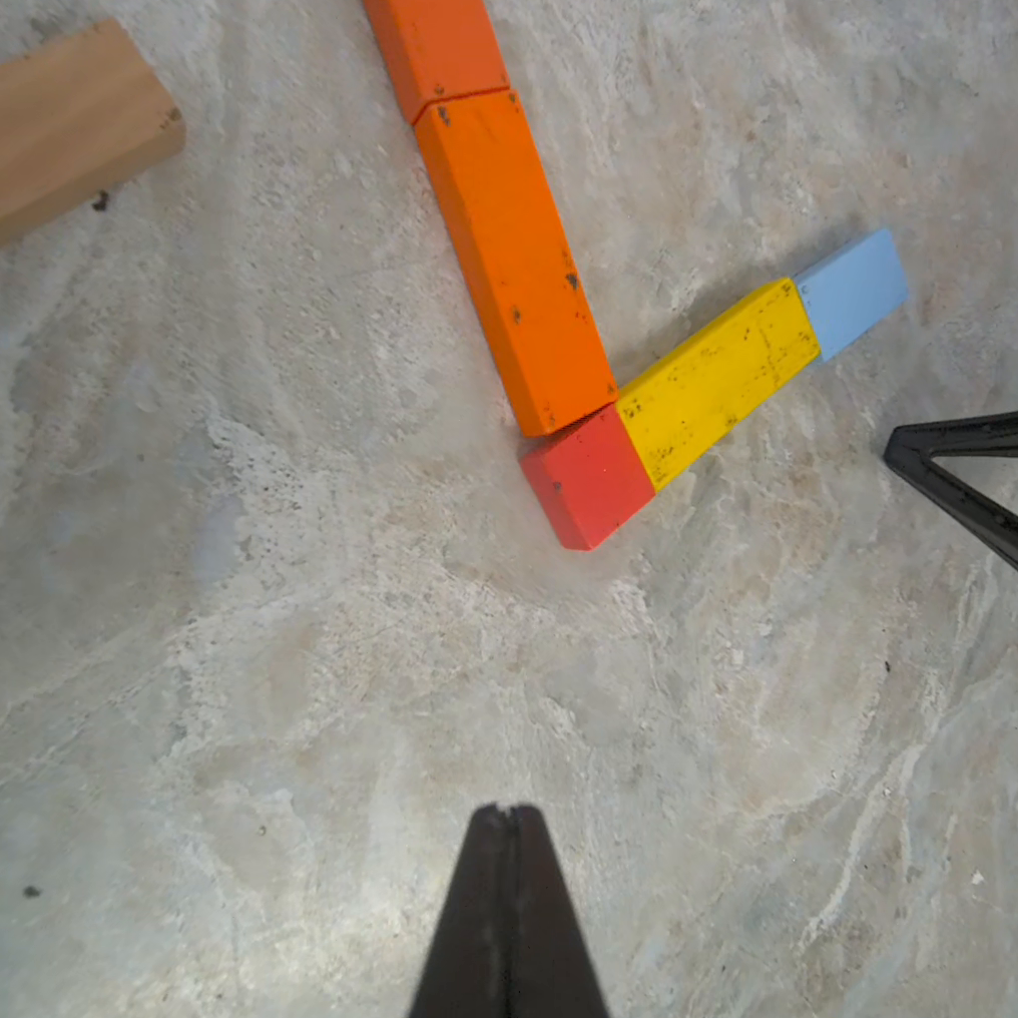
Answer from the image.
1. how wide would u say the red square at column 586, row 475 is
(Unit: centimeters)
3.2cm.
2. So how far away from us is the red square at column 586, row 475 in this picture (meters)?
0.195m.
